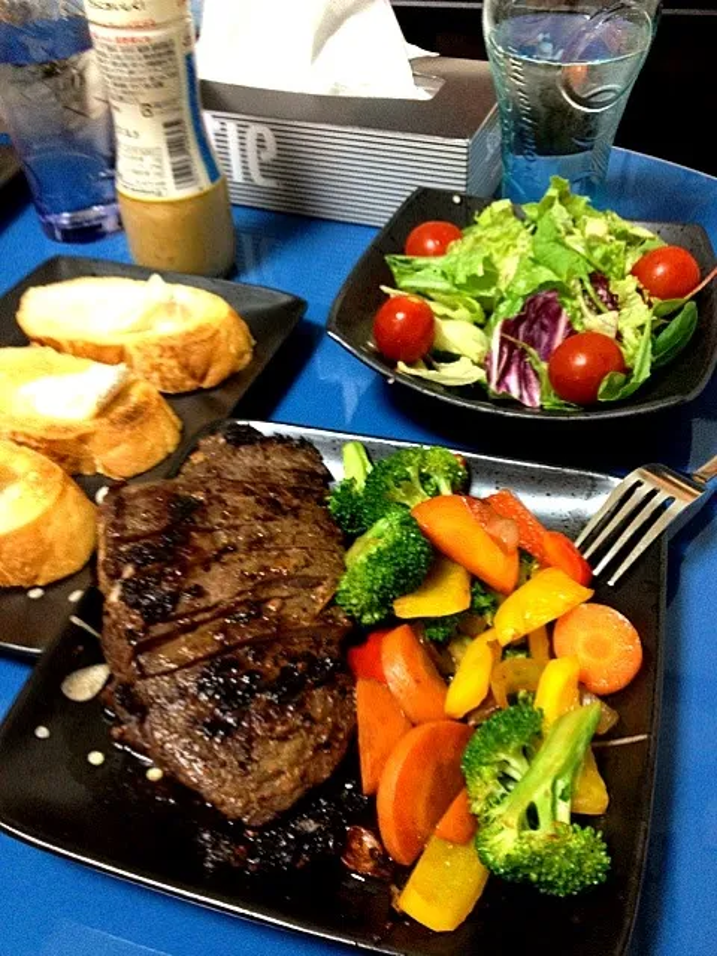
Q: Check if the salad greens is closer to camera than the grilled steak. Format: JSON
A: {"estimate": false}
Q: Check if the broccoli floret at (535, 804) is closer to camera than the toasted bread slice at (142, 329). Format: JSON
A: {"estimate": true}
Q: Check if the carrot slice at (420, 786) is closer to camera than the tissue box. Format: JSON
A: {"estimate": true}
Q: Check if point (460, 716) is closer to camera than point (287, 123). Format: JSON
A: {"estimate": true}
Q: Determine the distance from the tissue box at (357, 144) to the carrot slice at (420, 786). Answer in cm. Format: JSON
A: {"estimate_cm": 38.7}
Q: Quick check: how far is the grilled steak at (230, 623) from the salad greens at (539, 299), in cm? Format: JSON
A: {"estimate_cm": 22.8}
